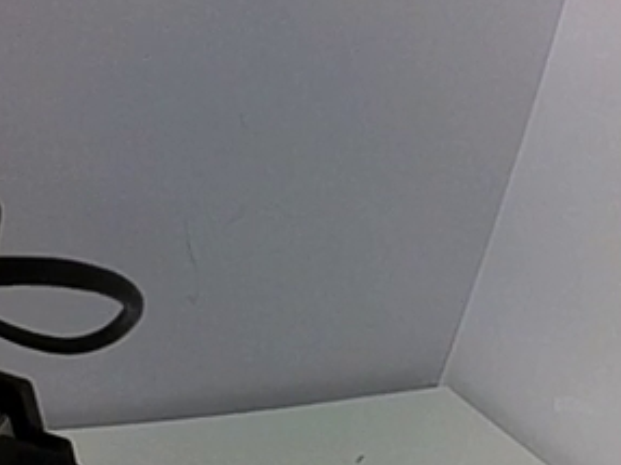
Q1. Is point (150, 232) in front of point (520, 104), as seen from the camera? Return a boolean.
A1. True

Q2. Find the depth of point (563, 206). In cm, please.
A2. Around 73.2 centimeters

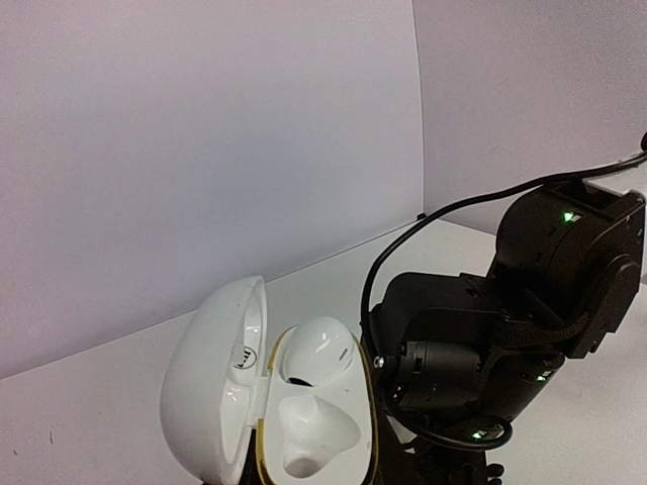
Q3. Is point (170, 292) in front of point (118, 422), as seen from the camera? Return a boolean.
A3. False

Q4. Find the depth of point (191, 28). In cm, please.
A4. Around 48.4 centimeters

